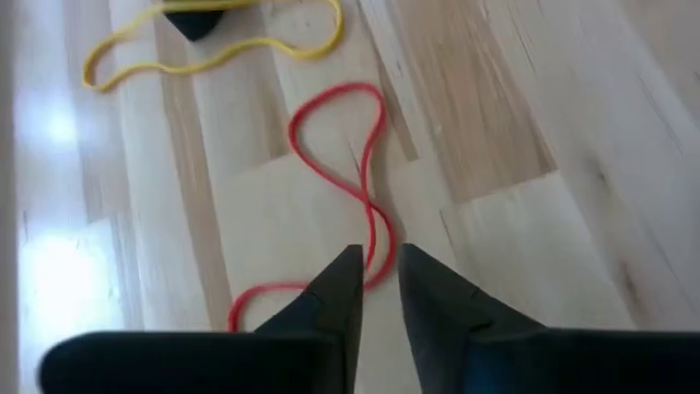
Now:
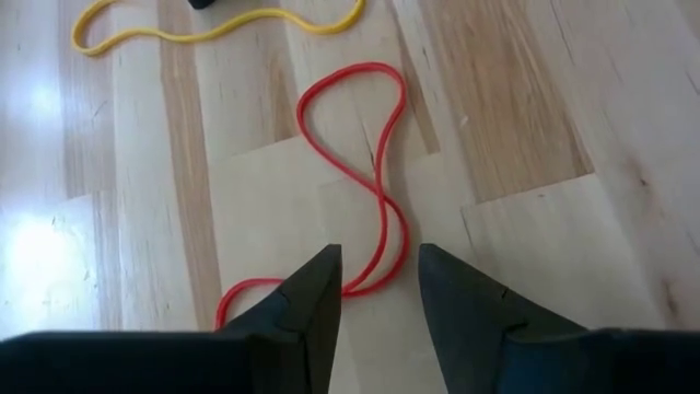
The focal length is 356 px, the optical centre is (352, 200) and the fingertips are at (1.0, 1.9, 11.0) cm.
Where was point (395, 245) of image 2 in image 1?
[383, 247]
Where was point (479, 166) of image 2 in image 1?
[454, 170]
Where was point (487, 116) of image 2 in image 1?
[459, 123]
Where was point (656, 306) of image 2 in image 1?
[616, 287]
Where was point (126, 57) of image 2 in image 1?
[131, 90]
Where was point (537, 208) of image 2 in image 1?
[508, 205]
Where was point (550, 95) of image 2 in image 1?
[515, 101]
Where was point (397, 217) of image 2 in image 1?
[383, 221]
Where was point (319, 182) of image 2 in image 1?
[312, 194]
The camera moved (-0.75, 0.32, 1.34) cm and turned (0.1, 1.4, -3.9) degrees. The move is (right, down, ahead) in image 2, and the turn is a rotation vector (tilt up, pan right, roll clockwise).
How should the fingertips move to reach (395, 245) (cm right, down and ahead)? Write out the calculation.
In image 1: (383, 247)
Lens distortion: small
With the camera's turn undone = (383, 247) rotated by (-0.1, -1.4, 3.9) degrees = (371, 249)
Disparity in x = 371 - 395 = -24 px
Pixels from centre = 371 - 352 = 19 px
Depth = (focal length * move right - pixels from centre * move ahead) / disparity = (356 * (-0.75) - 19 * 1.34) / (-24) = (-267 - 25.46) / (-24) = -292.46 / (-24) = 12.2 cm
Right of the camera = (x - centre x) * depth / focal length = (395 - 352) * 12.2 / 356 = 1.5 cm
Down from the camera = (y - centre y) * depth / focal length = (245 - 200) * 12.2 / 356 = 1.5 cm
From the fingertips = (right, down, depth) - fingertips = (1.5, 1.5, 12.2) - (1.0, 1.9, 11.0) = (0.5, -0.4, 1.2) cm
Between the fingers? maybe
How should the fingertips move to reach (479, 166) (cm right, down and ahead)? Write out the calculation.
In image 1: (454, 170)
Lens distortion: small
With the camera's turn undone = (454, 170) rotated by (-0.1, -1.4, 3.9) degrees = (446, 177)
Disparity in x = 446 - 479 = -33 px
Pixels from centre = 446 - 352 = 94 px
Depth = (focal length * move right - pixels from centre * move ahead) / disparity = (356 * (-0.75) - 94 * 1.34) / (-33) = (-267 - 125.96) / (-33) = -392.96 / (-33) = 11.9 cm
Right of the camera = (x - centre x) * depth / focal length = (479 - 352) * 11.9 / 356 = 4.2 cm
Down from the camera = (y - centre y) * depth / focal length = (166 - 200) * 11.9 / 356 = -1.1 cm
From the fingertips = (right, down, depth) - fingertips = (4.2, -1.1, 11.9) - (1.0, 1.9, 11.0) = (3.2, -3.0, 0.9) cm
Between the fingers? no
